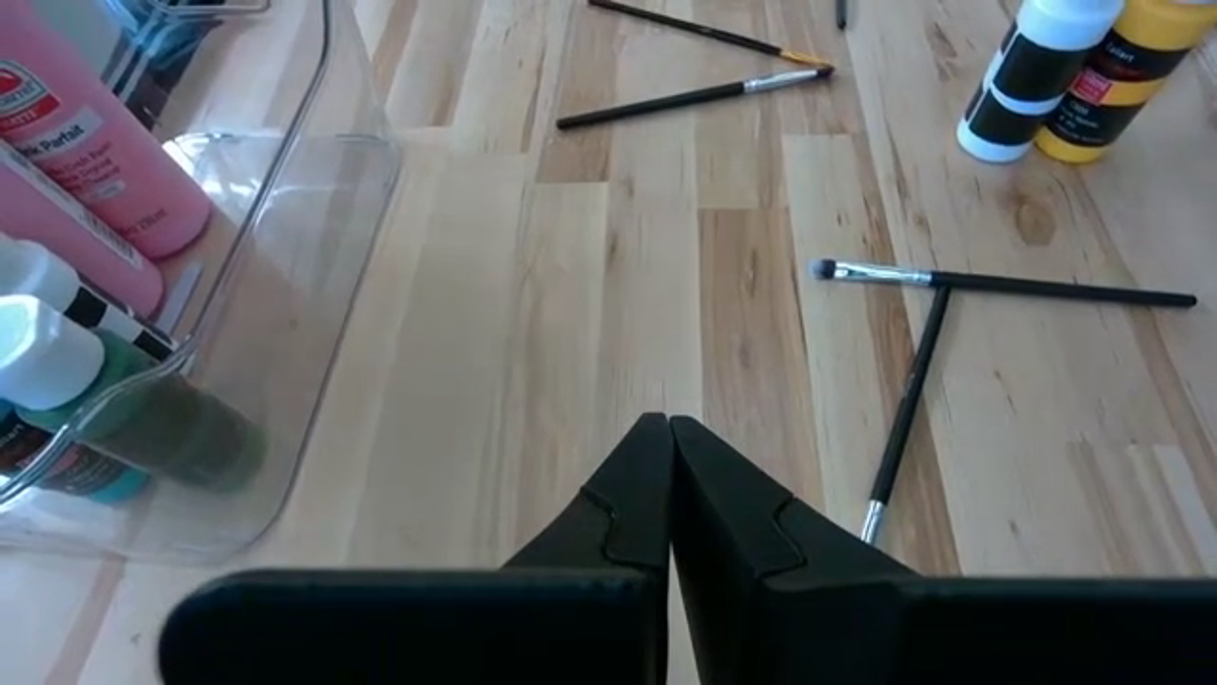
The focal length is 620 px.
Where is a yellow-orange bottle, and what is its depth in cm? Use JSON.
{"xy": [1138, 46], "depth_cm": 24.6}
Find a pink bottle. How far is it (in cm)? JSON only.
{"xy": [69, 124], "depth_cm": 24.6}
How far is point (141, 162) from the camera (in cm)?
27.8
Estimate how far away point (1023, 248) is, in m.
0.28
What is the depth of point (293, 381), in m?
0.27
